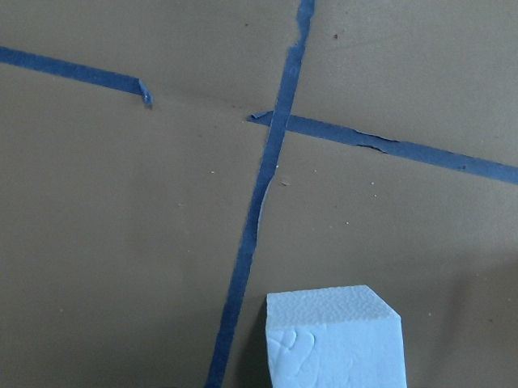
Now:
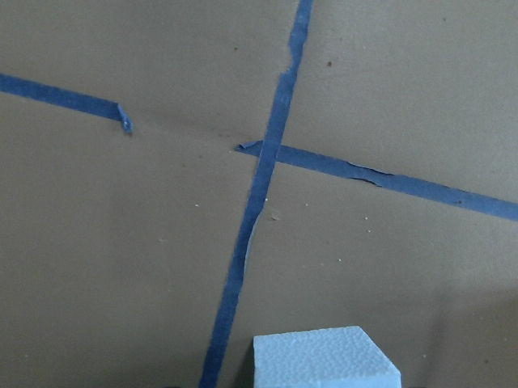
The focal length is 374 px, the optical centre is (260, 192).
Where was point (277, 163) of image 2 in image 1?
[286, 132]
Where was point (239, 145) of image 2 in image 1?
[251, 116]
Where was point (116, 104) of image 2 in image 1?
[137, 79]
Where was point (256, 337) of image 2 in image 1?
[269, 294]
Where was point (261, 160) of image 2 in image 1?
[272, 129]
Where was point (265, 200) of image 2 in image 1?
[276, 166]
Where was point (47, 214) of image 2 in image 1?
[76, 182]
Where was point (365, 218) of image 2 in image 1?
[371, 183]
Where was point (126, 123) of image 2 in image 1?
[147, 96]
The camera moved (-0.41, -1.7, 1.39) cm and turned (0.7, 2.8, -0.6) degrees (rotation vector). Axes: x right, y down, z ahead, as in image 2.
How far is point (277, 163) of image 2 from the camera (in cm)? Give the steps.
Same point in image 1: (286, 132)
Lens distortion: small
Corrected for the turn = (286, 132) rotated by (-0.7, -2.8, 0.6) degrees = (268, 137)
Parallax in y = 137 − 163 = -26 px
Pixels from centre = 137 − 192 = -55 px
Depth = (focal length × move down − pixels from centre × move ahead) / parallax = (374 × (-1.7) − (-55) × 1.39) / (-26) = (-635.8 − (-76.45)) / (-26) = -559.35 / (-26) = 21.5 cm
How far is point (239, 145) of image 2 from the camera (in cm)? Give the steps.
Same point in image 1: (251, 116)
Lens distortion: small
Corrected for the turn = (251, 116) rotated by (-0.7, -2.8, 0.6) degrees = (233, 120)
Parallax in y = 120 − 145 = -25 px
Pixels from centre = 120 − 192 = -72 px
Depth = (focal length × move down − pixels from centre × move ahead) / parallax = (374 × (-1.7) − (-72) × 1.39) / (-25) = (-635.8 − (-100.08)) / (-25) = -535.72 / (-25) = 21.4 cm
